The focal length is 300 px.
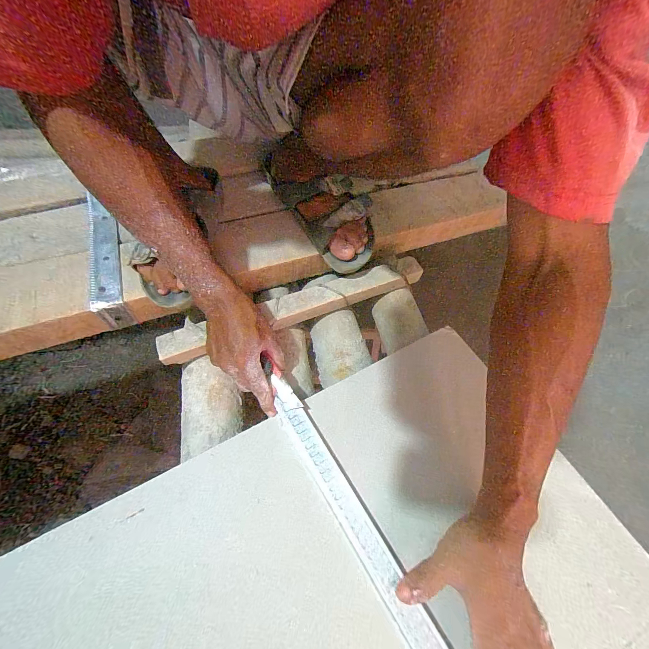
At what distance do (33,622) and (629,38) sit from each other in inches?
24.17

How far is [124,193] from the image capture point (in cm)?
28.8

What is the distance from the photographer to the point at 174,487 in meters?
0.335

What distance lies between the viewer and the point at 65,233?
470mm

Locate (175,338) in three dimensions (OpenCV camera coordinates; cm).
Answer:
(-19.9, 1.8, 40.4)

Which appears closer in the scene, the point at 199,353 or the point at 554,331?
the point at 554,331

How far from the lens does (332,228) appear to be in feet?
1.495

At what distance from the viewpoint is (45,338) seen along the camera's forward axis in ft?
1.304

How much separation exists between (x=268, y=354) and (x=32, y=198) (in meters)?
0.496

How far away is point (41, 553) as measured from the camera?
30.2cm

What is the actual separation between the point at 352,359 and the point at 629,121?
340 mm

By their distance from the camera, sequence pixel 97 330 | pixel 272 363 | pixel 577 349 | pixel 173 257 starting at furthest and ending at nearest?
pixel 97 330
pixel 272 363
pixel 173 257
pixel 577 349

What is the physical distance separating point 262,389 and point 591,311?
32.0 centimetres

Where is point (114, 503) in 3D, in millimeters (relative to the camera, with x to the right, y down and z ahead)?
(-223, 190, 323)

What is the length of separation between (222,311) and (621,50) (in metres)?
0.365

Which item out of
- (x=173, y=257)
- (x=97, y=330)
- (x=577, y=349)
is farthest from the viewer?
(x=97, y=330)

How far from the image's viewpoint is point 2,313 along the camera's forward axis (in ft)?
1.261

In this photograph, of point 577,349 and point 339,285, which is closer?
point 577,349

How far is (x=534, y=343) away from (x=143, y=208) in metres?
0.382

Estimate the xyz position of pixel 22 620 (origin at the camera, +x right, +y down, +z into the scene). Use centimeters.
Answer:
(-27.4, 26.9, 27.5)

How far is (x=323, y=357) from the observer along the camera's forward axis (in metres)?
0.461

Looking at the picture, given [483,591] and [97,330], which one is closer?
[483,591]

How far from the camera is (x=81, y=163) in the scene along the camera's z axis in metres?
0.274
